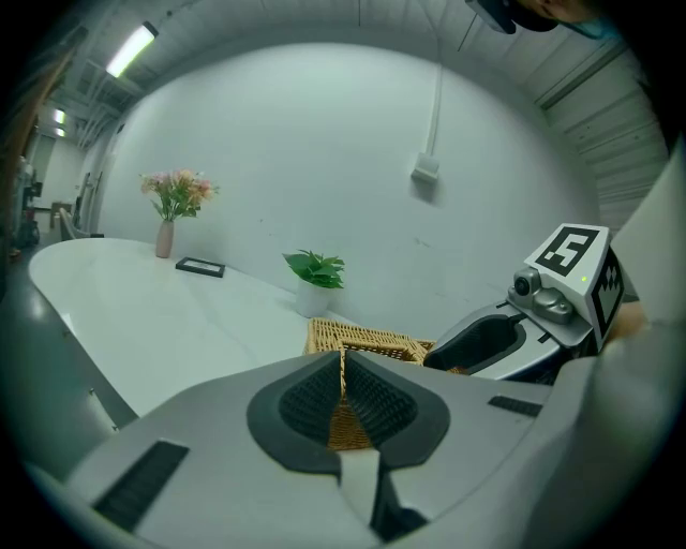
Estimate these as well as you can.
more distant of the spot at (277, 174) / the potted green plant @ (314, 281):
the spot at (277, 174)
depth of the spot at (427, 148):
53cm
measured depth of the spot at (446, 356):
13cm
